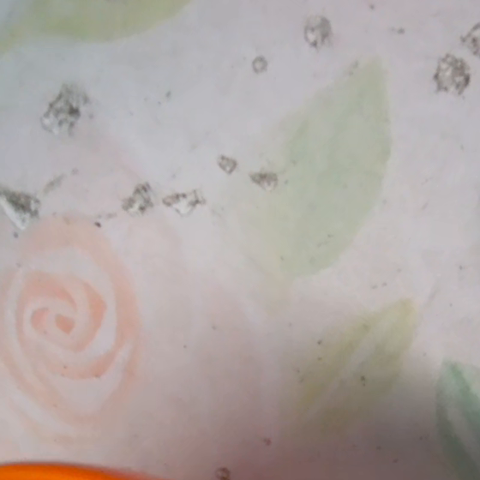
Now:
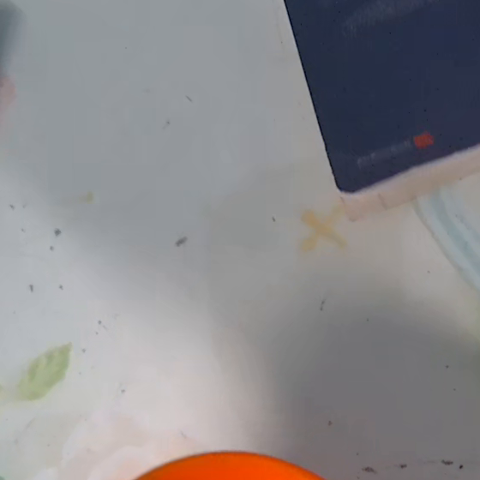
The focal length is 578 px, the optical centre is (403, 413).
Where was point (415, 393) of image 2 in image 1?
out of view
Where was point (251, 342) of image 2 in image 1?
out of view
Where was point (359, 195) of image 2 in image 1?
out of view
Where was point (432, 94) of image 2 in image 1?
out of view
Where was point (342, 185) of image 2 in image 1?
out of view
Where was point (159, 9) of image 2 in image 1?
out of view
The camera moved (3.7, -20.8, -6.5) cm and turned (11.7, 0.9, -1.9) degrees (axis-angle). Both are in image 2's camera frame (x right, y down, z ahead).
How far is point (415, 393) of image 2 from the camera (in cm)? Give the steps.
In image 1: out of view, so can't triangulate
Depth ≈ 22.5 cm
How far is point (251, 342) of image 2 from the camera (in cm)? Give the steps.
In image 1: out of view, so can't triangulate
Depth ≈ 23.8 cm
